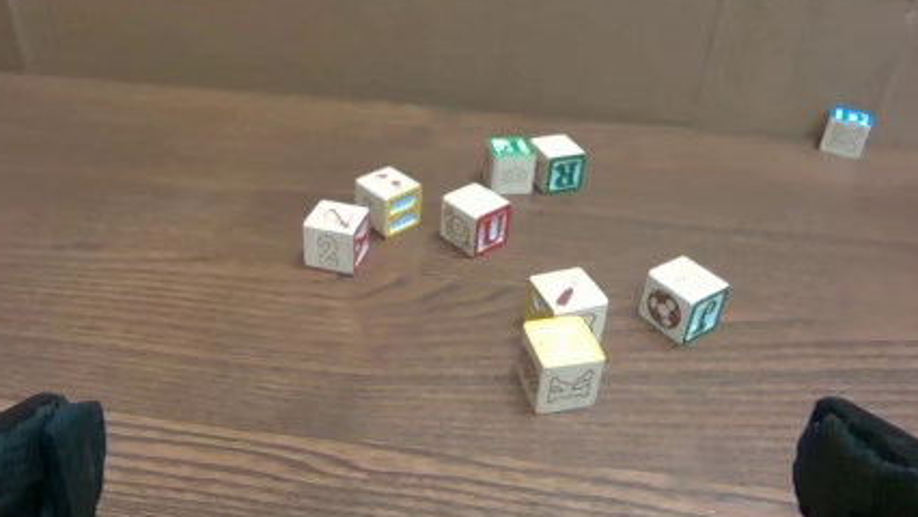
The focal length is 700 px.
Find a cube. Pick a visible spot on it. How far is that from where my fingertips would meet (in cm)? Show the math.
Where the fingertips would meet: pixel (417, 437), depth ≈ 9.5 cm
Cube: pixel (563, 356), depth ≈ 31.1 cm
Forward = object depth - fingertip depth = 31.1 - 9.5 = 21.6 cm
Right of the fingertips ≈ 6.3 cm
Down from the fingertips ≈ 4.1 cm
Distance = √(forward² + right² + down²) = √(21.6² + 6.3² + 4.1²) = 22.9 cm
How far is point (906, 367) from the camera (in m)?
0.358
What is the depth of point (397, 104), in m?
0.630
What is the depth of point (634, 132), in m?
0.596
